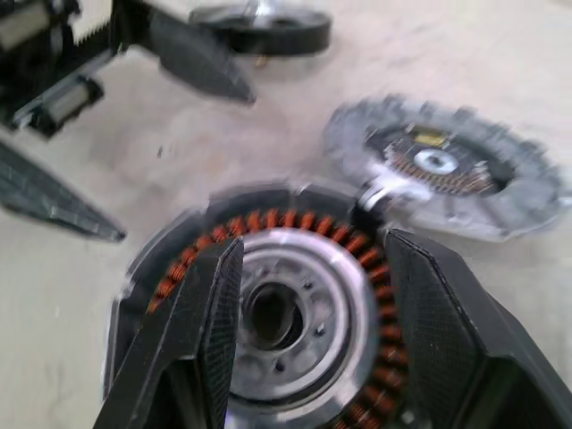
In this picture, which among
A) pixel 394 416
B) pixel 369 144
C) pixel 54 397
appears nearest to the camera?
pixel 394 416

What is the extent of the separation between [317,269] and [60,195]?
82 mm

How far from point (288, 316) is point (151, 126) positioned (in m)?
0.142

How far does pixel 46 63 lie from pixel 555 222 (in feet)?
0.655

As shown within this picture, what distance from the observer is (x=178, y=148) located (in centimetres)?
18.4

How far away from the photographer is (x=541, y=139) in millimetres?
155

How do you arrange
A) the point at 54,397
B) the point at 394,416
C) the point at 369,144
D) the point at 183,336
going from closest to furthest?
the point at 183,336 < the point at 394,416 < the point at 54,397 < the point at 369,144

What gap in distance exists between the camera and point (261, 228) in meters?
0.120

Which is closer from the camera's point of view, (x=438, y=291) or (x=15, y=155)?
(x=438, y=291)

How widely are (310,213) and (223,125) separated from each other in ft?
0.309

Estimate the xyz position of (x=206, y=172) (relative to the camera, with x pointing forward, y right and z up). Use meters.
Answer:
(0.172, -0.036, 0.021)

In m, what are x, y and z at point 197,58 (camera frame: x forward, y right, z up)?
(0.153, -0.037, 0.069)

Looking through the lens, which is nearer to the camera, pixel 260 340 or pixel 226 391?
pixel 226 391

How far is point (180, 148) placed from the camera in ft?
0.604

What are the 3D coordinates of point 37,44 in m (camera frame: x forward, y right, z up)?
(0.135, -0.095, 0.066)

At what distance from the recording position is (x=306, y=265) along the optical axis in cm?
11.0

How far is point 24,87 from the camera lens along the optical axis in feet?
0.459

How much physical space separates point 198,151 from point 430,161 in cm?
11.1

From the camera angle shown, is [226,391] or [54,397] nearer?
[226,391]

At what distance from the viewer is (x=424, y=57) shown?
0.677 feet

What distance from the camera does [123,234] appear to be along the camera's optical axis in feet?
0.372

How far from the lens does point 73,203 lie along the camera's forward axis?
0.107 m

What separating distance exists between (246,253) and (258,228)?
10 mm
